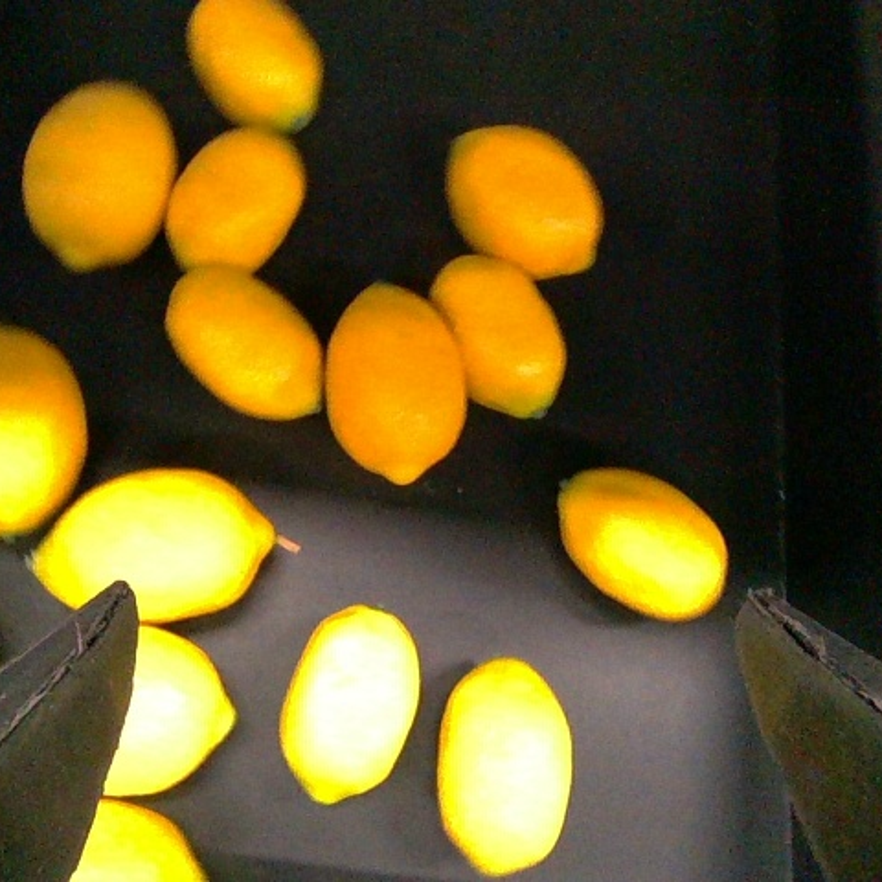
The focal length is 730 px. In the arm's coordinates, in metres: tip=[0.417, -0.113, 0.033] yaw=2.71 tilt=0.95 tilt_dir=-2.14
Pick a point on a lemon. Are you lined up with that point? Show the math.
Lemon: pixel (350, 702)
Spot straight below the gripper: (294, 709)
Error right in the picture ≈ 0.020 m
Error up in the picture ≈ 0.002 m
Picture right, in the arm's axes = (cos(yaw), sin(yaw)) = (cos(2.71), sin(2.71)) = (-0.908, 0.418)
Picture up, in the arm's axes = (-sin(yaw), cos(yaw)) = (-0.418, -0.908)
Move = error right × picture right + error up × picture up = 0.020 × (-0.908, 0.418) + 0.002 × (-0.418, -0.908) = (-0.019, 0.007) m
Target = tip + move = (0.417, -0.113) + (-0.019, 0.007) = (0.398, -0.106) m
Length of the move = √((-0.019)² + 0.007²) = 0.02025 m
Lined up (within 0.02 m)? 0.02025 ≥ 0.02, so no
